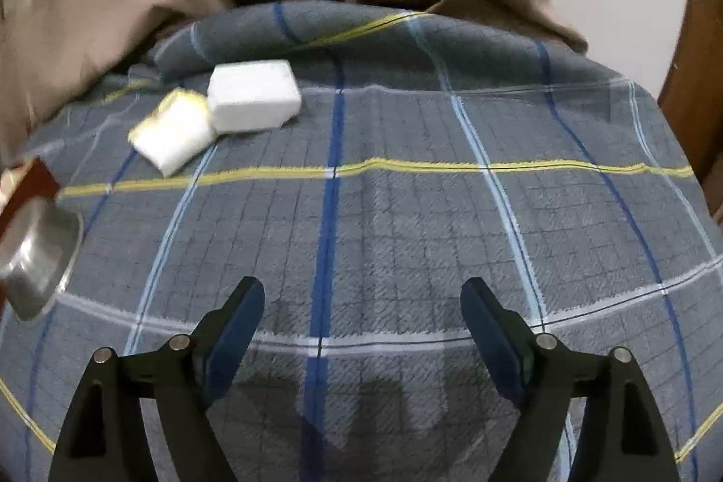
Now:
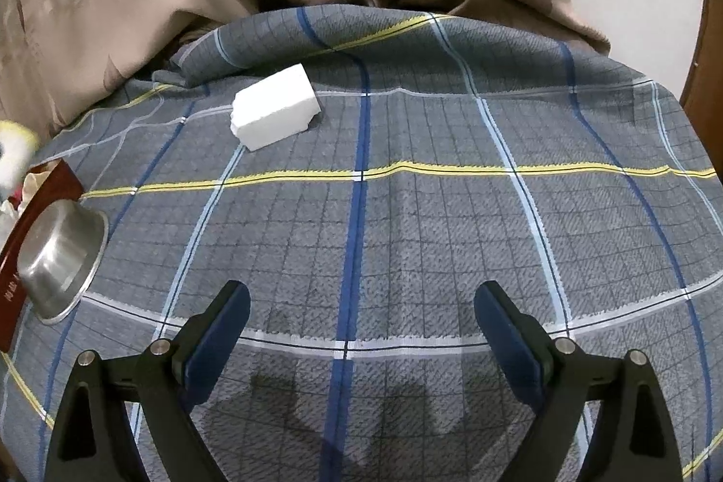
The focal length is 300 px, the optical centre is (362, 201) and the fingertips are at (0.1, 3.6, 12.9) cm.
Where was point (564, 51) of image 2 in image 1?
[541, 50]
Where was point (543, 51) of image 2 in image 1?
[519, 49]
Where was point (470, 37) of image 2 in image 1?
[445, 35]
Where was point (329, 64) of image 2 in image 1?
[304, 60]
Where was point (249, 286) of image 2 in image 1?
[223, 283]
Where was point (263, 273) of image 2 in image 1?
[236, 269]
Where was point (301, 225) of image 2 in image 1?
[274, 221]
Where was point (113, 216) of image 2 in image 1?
[88, 214]
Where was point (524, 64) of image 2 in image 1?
[500, 63]
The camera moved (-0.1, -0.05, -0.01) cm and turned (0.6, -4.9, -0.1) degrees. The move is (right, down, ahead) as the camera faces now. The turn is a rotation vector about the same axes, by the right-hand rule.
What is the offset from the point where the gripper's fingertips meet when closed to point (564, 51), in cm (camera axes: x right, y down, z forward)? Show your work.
Same point in image 1: (541, 50)
Lens distortion: too large to triangulate
Depth by eye ≈ 19.1 cm
Right of the camera ≈ 17.6 cm
Down from the camera ≈ -13.1 cm
Offset = (right, down, depth) - fingertips = (17.6, -13.1, 19.1) - (0.1, 3.6, 12.9) = (17.5, -16.7, 6.2) cm
Is that point where the fingertips would close? no
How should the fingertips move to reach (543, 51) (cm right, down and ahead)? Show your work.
Same point in image 1: (519, 49)
Lens distortion: too large to triangulate
Depth by eye ≈ 19.8 cm
Right of the camera ≈ 15.6 cm
Down from the camera ≈ -12.9 cm
Offset = (right, down, depth) - fingertips = (15.6, -12.9, 19.8) - (0.1, 3.6, 12.9) = (15.5, -16.5, 6.9) cm
Is that point where the fingertips would close? no
